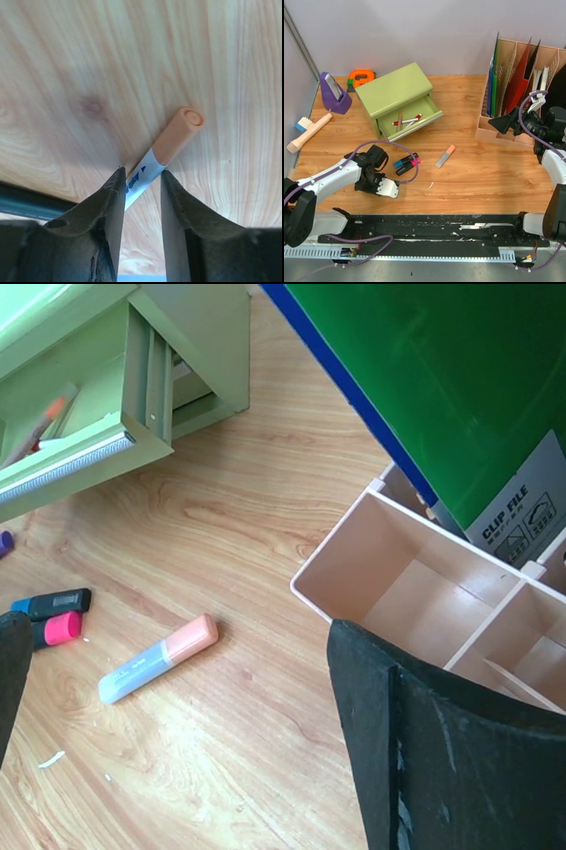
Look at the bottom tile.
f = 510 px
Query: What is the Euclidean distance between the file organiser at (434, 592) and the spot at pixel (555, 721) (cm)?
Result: Approximately 24.2 centimetres.
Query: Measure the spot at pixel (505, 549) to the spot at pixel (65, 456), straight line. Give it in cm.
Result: I'd say 27.5 centimetres.
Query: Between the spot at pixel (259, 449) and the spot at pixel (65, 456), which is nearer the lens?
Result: The spot at pixel (65, 456).
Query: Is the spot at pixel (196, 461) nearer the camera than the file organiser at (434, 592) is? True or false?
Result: False.
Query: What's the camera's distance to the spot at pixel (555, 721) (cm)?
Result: Roughly 8.0 centimetres.
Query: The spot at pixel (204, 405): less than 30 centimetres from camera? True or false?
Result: False.
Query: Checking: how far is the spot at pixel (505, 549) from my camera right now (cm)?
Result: 24.1 centimetres, roughly.
